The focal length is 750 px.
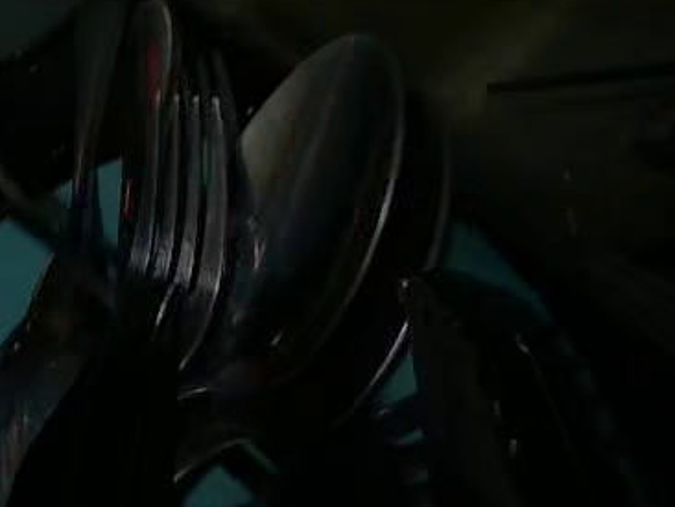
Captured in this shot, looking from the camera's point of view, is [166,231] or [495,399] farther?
[166,231]

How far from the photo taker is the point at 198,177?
5.54 inches

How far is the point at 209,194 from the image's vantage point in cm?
13.9

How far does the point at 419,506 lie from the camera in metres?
0.115

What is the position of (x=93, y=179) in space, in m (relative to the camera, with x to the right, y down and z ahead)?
(-0.060, -0.018, 0.178)

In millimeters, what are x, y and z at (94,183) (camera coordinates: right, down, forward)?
(-59, -17, 177)

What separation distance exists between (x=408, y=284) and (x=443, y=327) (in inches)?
0.59

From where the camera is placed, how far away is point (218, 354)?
0.125m

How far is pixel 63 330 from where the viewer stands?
0.514 feet

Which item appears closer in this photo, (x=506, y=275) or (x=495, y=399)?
(x=495, y=399)

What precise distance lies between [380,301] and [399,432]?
20mm

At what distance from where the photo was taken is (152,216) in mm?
139

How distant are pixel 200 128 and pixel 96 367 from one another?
0.226 ft

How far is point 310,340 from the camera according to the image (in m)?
0.123

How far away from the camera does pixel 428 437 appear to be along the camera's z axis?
0.315 feet

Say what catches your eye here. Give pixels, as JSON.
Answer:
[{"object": "spoon", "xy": [319, 211]}]

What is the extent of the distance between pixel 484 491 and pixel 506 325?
24 mm

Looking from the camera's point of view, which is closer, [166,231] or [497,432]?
[497,432]
